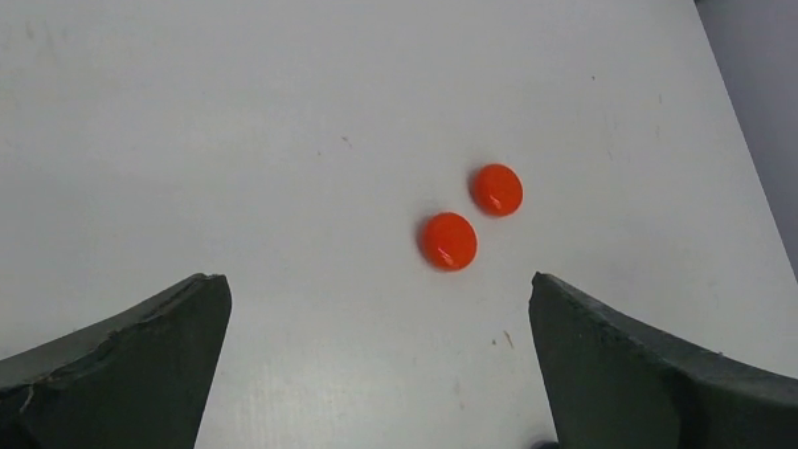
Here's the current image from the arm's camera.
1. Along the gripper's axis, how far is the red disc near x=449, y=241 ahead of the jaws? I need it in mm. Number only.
174
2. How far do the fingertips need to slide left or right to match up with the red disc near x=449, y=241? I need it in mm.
57 to the right
